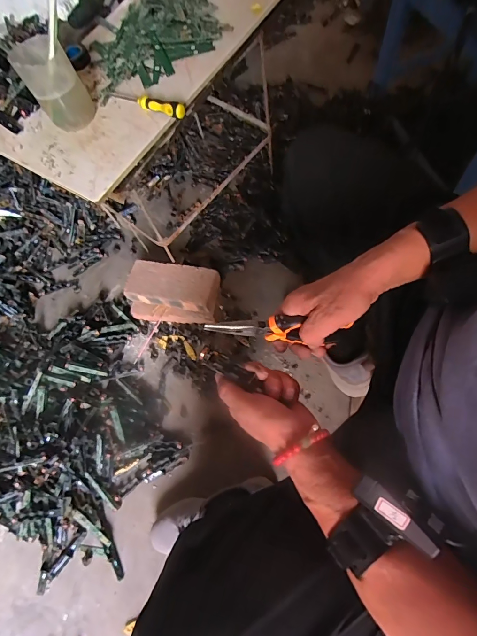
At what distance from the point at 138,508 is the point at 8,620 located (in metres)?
0.30

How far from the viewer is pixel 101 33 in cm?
64.9

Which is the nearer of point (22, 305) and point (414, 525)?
point (414, 525)

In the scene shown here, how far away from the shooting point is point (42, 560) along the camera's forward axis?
71.7cm

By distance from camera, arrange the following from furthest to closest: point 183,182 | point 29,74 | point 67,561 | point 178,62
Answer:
point 183,182 → point 67,561 → point 178,62 → point 29,74

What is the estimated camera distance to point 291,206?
51.6 centimetres

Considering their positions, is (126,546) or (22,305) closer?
(126,546)

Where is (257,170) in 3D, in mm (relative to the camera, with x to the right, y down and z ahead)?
(54, -422, 1020)

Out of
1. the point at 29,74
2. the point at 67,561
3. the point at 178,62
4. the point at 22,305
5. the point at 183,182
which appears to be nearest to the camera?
the point at 29,74

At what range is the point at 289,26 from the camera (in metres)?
1.10

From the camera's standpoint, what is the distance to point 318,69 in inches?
41.50

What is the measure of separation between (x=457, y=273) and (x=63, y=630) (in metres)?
0.90

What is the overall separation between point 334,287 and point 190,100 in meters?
0.43

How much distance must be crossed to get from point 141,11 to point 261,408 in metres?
0.73

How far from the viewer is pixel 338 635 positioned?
272mm

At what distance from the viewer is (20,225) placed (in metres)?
1.02

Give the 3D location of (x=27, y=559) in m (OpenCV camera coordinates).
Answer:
(-0.431, 0.493, 0.729)

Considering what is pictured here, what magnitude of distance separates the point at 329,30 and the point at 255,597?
1.35 meters

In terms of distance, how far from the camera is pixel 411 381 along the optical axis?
35.3 cm

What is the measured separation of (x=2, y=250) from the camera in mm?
1002

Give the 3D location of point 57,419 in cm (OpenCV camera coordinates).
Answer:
(-39.4, 22.0, 77.6)

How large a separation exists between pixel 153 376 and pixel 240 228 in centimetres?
44.5

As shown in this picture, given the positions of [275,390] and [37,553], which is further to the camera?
[37,553]
